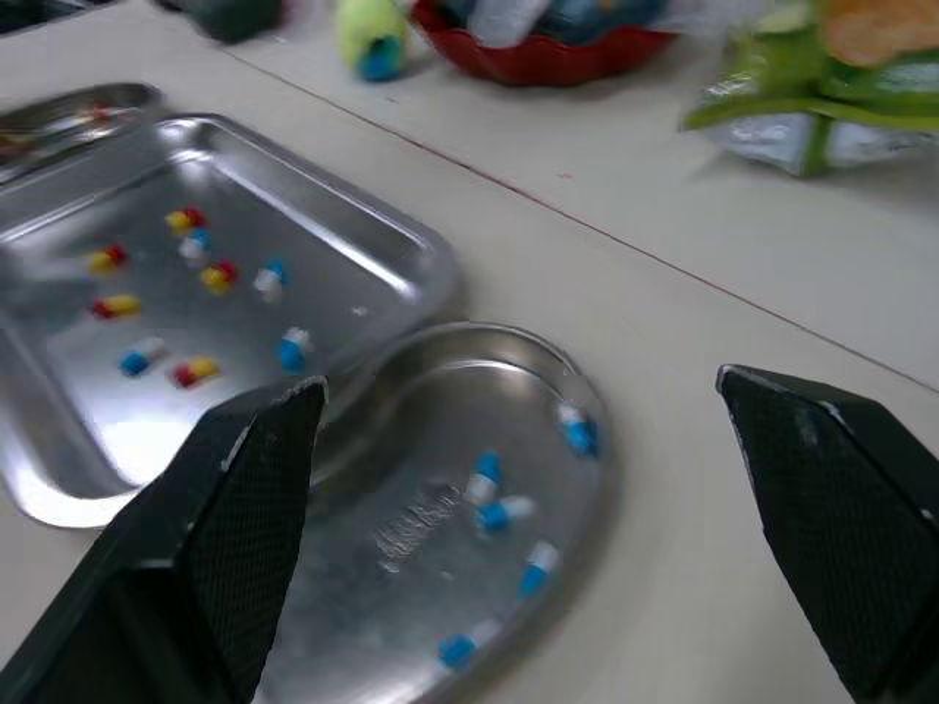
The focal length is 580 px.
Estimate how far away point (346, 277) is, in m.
0.307
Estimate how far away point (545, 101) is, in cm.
41.7
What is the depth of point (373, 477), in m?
0.221
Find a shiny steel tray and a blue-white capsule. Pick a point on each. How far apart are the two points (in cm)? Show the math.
Shiny steel tray: pixel (90, 433), depth ≈ 25.0 cm
Blue-white capsule: pixel (484, 483), depth ≈ 21.7 cm
Offset in the image plane ≈ 17.4 cm
Depth offset = 25.0 − 21.7 = 3.3 cm
Total distance = √(offset in the image plane² + depth offset²) = √(17.4² + 3.3²) = 17.7 cm
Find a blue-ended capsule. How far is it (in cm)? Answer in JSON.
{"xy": [458, 649], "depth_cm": 17.6}
